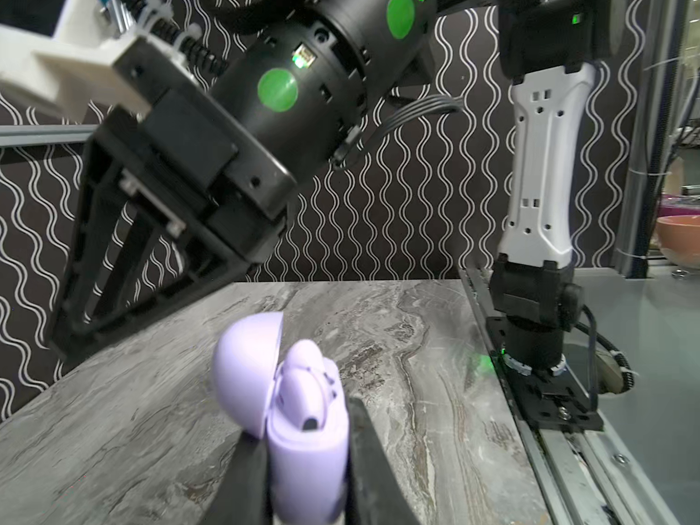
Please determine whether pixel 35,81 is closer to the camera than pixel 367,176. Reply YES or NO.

YES.

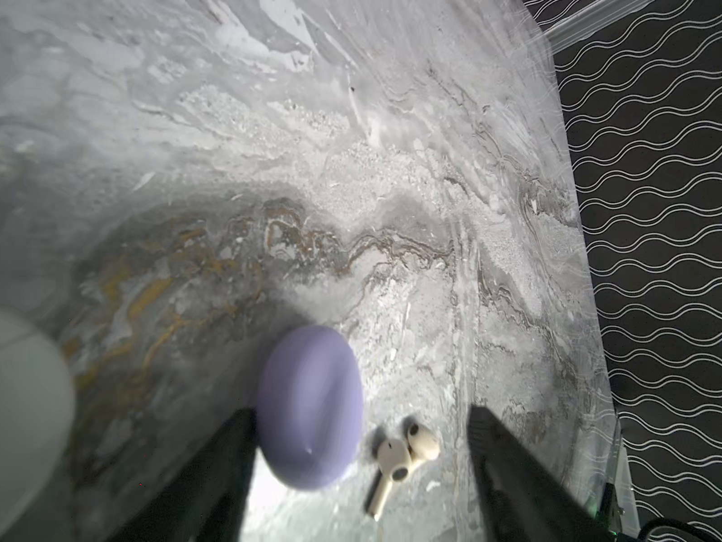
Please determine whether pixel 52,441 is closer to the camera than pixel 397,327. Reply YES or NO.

YES.

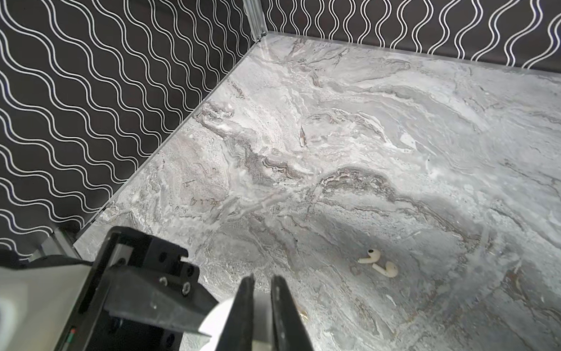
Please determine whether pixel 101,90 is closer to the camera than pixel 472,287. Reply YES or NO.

NO.

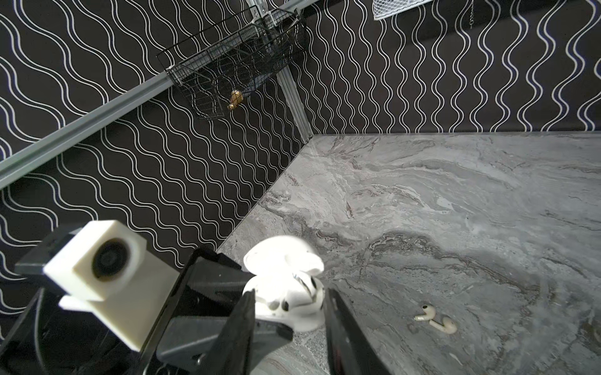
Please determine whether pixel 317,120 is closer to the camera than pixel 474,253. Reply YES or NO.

NO.

